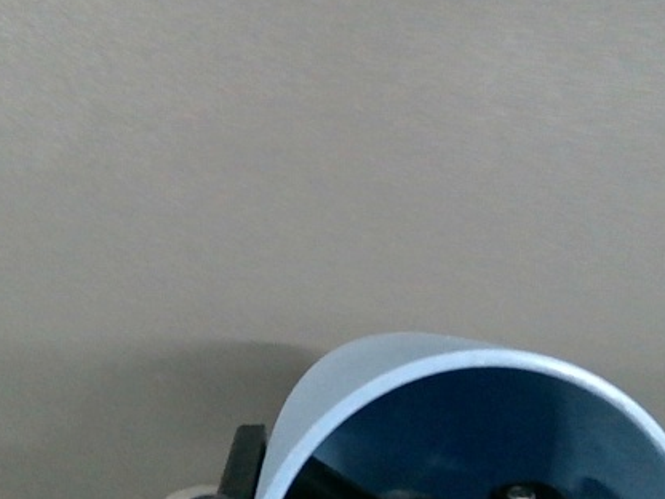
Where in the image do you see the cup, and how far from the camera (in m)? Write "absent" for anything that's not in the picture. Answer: x=504, y=424, 0.178 meters
